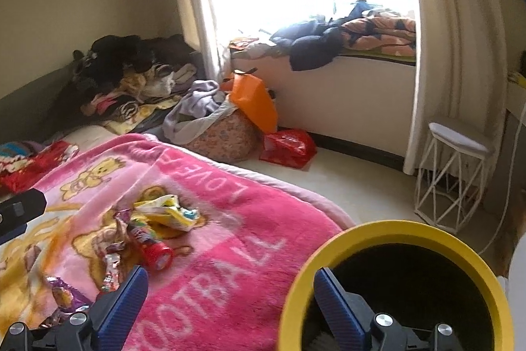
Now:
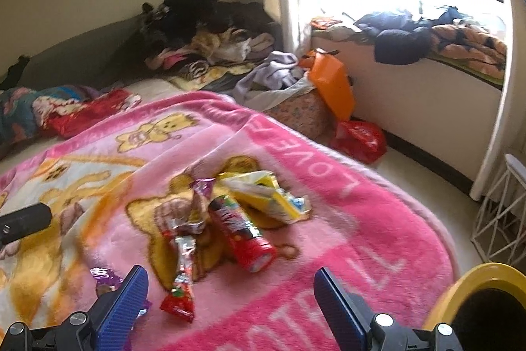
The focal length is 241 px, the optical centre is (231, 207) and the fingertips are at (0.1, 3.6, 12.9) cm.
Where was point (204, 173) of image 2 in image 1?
[125, 206]
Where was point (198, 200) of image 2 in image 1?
[119, 226]
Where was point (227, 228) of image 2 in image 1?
[137, 241]
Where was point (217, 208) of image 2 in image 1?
[131, 228]
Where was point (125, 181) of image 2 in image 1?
[69, 222]
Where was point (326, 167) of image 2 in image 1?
[221, 181]
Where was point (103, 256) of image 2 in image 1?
[59, 278]
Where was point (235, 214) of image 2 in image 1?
[142, 230]
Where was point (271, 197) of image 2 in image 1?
[169, 214]
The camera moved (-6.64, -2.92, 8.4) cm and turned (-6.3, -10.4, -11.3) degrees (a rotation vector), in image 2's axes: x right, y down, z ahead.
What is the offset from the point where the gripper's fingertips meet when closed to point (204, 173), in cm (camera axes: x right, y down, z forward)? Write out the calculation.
Match in image 1: (125, 206)
Lens distortion: too large to triangulate
Depth ≈ 35.1 cm
Right of the camera = (x - centre x) × depth / focal length = (204 - 231) × 35.1 / 241 = -3.9 cm
Down from the camera = (y - centre y) × depth / focal length = (173 - 207) × 35.1 / 241 = -5.0 cm
Offset = (right, down, depth) - fingertips = (-3.9, -5.0, 35.1) - (0.1, 3.6, 12.9) = (-4.0, -8.6, 22.2) cm
Between the fingers? no
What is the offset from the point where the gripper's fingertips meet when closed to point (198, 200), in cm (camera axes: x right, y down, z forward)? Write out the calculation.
Match in image 1: (119, 226)
Lens distortion: too large to triangulate
Depth ≈ 28.0 cm
Right of the camera = (x - centre x) × depth / focal length = (198 - 231) × 28.0 / 241 = -3.8 cm
Down from the camera = (y - centre y) × depth / focal length = (200 - 207) × 28.0 / 241 = -0.8 cm
Offset = (right, down, depth) - fingertips = (-3.8, -0.8, 28.0) - (0.1, 3.6, 12.9) = (-3.9, -4.4, 15.1) cm
Between the fingers? no
